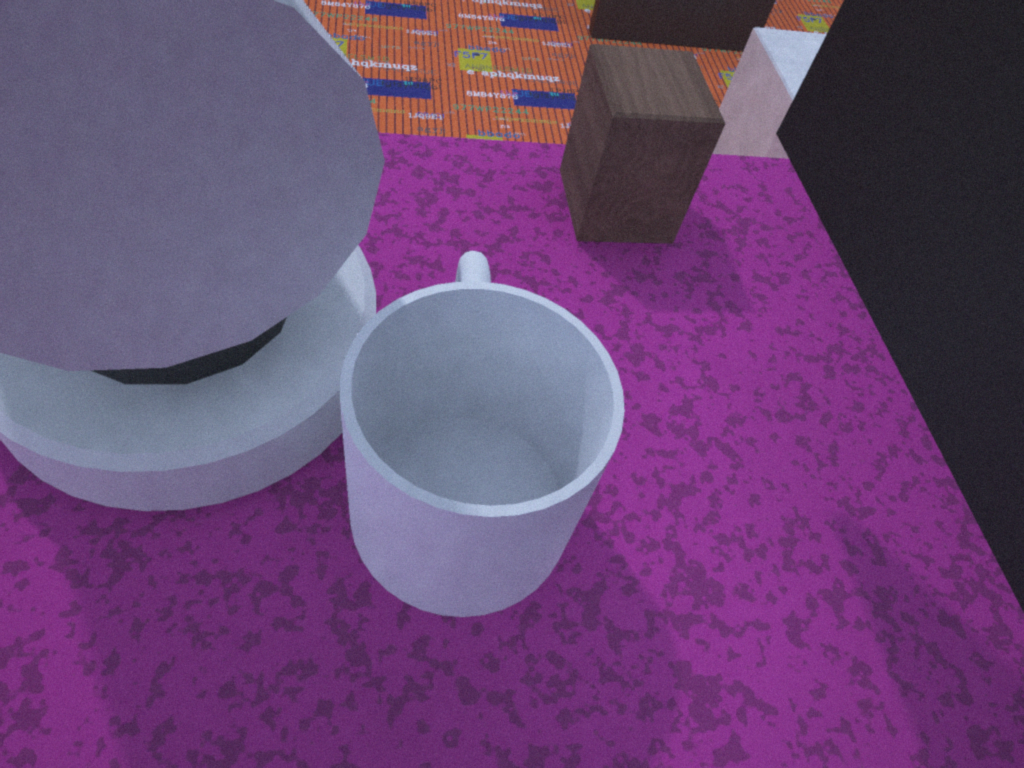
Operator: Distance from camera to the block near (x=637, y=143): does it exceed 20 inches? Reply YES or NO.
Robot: NO
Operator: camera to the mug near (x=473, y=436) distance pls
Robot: 10.8 inches
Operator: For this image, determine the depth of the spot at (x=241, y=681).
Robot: 8.5 inches
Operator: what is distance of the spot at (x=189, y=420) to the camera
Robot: 8.9 inches
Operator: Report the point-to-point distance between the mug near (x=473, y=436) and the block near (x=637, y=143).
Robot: 5.7 inches
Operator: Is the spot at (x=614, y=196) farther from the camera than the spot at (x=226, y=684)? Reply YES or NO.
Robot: YES
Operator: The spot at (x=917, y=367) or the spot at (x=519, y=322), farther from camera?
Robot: the spot at (x=519, y=322)
